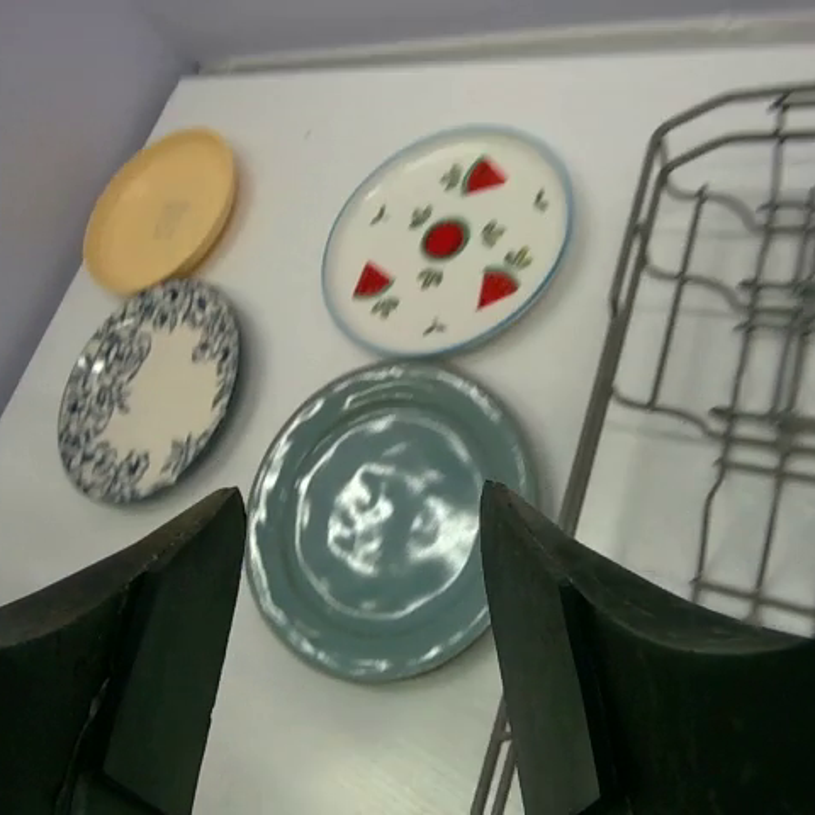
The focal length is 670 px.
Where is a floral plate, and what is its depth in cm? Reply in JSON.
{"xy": [150, 386], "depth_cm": 62.0}
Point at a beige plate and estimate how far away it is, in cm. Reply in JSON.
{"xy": [162, 213], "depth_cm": 72.3}
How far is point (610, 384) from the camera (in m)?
0.43
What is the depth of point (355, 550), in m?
0.47
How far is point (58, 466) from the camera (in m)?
0.65
